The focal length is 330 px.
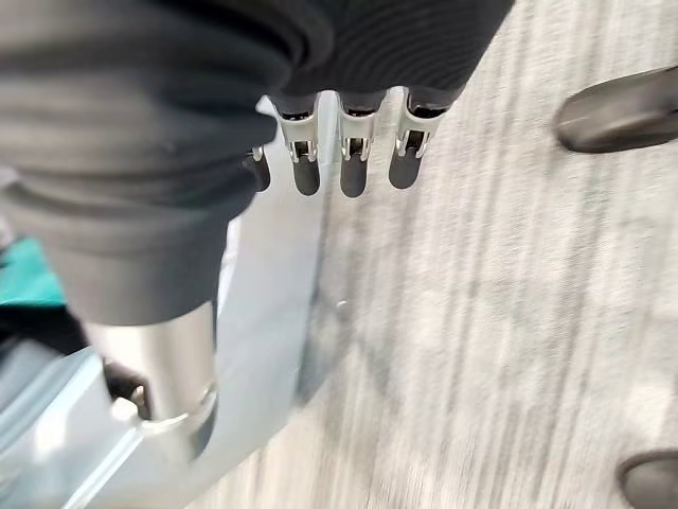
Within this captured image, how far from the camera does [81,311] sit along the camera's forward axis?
6.3cm

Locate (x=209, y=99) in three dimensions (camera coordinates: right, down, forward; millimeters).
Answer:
(-17, -25, 50)

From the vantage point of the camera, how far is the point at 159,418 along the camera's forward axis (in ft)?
0.259

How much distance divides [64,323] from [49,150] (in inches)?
6.86

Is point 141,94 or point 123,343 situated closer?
point 141,94

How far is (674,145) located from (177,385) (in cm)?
43.0

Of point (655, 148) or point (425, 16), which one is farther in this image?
point (655, 148)

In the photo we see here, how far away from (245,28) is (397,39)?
0.109ft

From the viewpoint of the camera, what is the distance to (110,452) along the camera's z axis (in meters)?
0.222

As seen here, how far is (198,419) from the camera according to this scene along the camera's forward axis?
9.0cm

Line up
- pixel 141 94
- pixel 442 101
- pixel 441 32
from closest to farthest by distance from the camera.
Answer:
pixel 141 94 → pixel 441 32 → pixel 442 101

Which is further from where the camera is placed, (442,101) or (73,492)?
(73,492)

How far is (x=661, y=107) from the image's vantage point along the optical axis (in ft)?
0.910

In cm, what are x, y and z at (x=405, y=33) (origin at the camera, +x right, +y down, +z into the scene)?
(1.6, -4.5, 6.3)

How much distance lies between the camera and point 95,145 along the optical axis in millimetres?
45

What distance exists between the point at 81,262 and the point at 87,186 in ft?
0.047

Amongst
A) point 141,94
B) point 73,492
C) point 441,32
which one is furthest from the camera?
point 73,492

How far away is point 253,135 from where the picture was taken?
6.1cm

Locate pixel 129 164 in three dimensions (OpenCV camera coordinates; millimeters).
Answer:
(-27, -15, 48)

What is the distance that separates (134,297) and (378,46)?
0.217 ft

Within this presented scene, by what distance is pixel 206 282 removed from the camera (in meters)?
0.070

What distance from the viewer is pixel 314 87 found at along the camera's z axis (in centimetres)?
7.5
